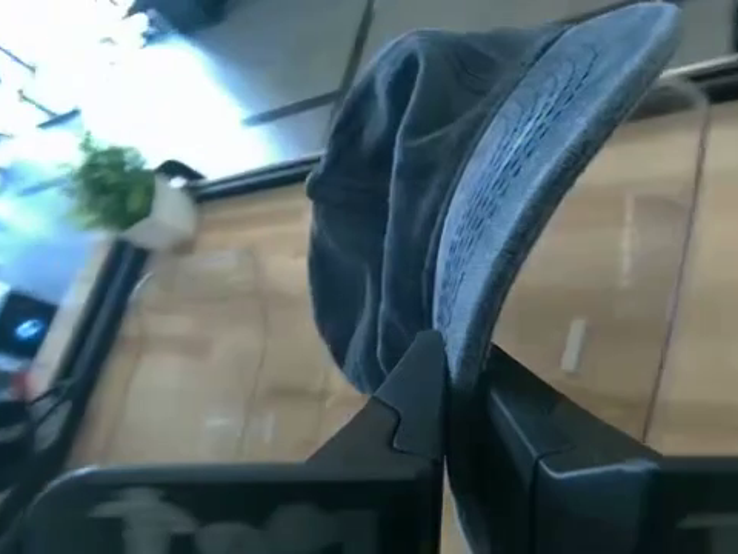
Estimate the distance that separates point (13, 45) and point (528, 462). (in centimeters) 438.1
How big is the depth gap between point (680, 391) and point (165, 507), in centimeters? 25.4
What's the distance from my viewpoint to point (202, 460), in centimeters? 49.3
